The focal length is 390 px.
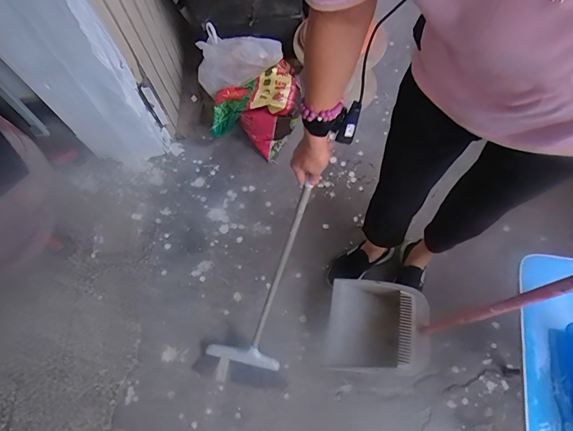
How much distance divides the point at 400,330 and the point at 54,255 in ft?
3.654

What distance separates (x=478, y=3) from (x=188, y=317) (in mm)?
1184

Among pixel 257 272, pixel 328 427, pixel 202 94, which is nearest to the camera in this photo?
pixel 328 427

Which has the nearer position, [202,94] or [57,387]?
[57,387]

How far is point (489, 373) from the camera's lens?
1.160 m

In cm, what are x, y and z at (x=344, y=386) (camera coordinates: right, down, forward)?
(17.6, 51.7, 117.6)

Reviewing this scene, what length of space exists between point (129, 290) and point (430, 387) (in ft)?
3.295

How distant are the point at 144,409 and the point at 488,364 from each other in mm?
1045

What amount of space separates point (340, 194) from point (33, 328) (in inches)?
44.69

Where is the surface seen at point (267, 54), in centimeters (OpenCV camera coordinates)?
(-6.8, -58.6, 141.3)

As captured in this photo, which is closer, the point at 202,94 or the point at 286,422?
the point at 286,422

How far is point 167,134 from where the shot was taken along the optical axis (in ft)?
4.877

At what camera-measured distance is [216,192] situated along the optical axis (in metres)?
1.463

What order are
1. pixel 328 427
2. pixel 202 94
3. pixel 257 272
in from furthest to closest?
pixel 202 94, pixel 257 272, pixel 328 427

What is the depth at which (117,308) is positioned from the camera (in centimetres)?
128.4

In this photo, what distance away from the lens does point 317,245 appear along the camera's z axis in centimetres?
136.3

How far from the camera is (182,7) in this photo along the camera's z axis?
1449mm

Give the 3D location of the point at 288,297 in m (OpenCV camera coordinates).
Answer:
(0.007, 0.272, 1.288)

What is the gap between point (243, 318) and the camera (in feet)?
4.160

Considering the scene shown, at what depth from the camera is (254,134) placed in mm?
1465

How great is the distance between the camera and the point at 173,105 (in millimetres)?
1576

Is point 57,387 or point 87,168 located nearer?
point 57,387

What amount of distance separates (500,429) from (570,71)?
1123mm
